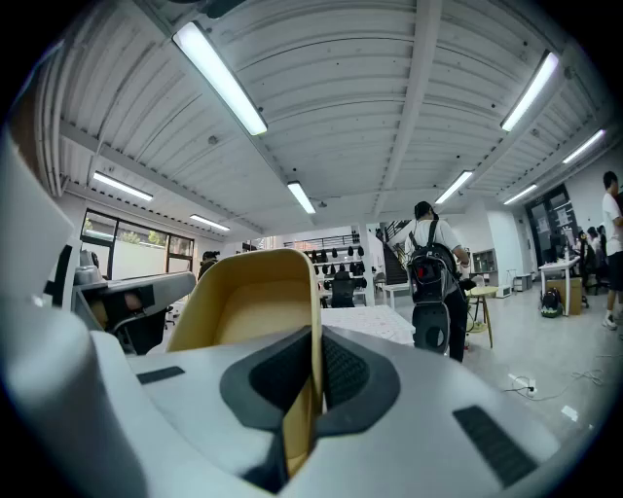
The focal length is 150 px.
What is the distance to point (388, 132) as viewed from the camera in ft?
5.291

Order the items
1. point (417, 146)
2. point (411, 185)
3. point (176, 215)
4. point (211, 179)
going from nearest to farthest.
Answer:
point (417, 146) < point (211, 179) < point (411, 185) < point (176, 215)

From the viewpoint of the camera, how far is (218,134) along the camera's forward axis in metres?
1.456

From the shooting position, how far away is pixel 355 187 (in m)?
3.035

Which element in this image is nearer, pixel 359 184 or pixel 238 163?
pixel 238 163

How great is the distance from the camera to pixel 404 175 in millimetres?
2536

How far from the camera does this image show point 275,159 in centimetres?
211.3

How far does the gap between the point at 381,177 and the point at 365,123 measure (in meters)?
1.380

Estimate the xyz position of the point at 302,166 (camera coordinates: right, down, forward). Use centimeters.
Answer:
(-18.1, -150.4, 235.6)

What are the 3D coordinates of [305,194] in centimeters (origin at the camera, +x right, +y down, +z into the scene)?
(-13.6, -107.2, 257.5)

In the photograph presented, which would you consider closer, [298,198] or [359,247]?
[298,198]

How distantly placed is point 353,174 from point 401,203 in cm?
211.9

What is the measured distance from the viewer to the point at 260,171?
92.59 inches

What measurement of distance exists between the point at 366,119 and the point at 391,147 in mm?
711

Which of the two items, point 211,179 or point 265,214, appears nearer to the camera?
point 211,179

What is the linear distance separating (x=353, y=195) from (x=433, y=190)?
2.118 m

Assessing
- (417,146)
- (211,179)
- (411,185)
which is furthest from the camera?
(411,185)

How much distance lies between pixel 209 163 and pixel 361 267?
4.019 m

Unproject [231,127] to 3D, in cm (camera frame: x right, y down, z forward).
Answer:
(-104.2, -160.1, 140.6)

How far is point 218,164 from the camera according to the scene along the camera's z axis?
2000mm

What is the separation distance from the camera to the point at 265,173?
2422 millimetres

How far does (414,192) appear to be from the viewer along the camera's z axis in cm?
313.1

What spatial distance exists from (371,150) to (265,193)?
7.412ft
